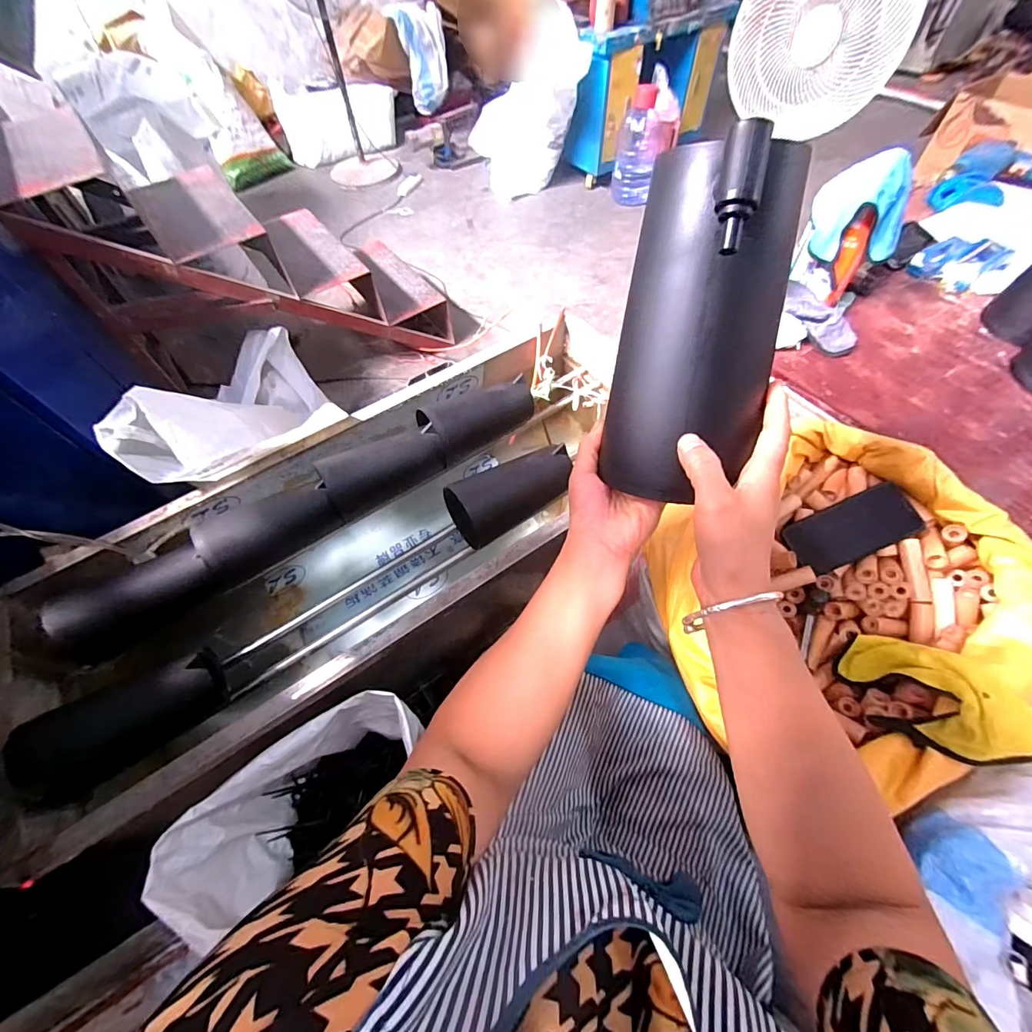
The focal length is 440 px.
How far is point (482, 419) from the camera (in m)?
0.914
